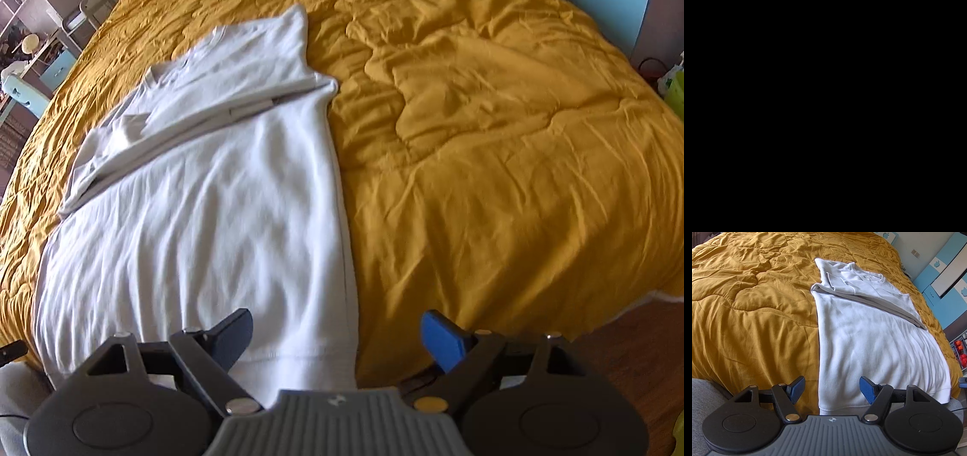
Q: When you look at this photo, can you tell me which of the two, the white sweatshirt at (867, 343) or the surface at (764, 331), is positioned farther away from the camera that took it?
A: The white sweatshirt at (867, 343)
Q: Q: distance between the shirt at (876, 343) and the white sweatshirt at (867, 343)?
A: About 2.2cm
Q: How far is the surface at (745, 296) from the surface at (764, 331)?
A: About 8.4cm
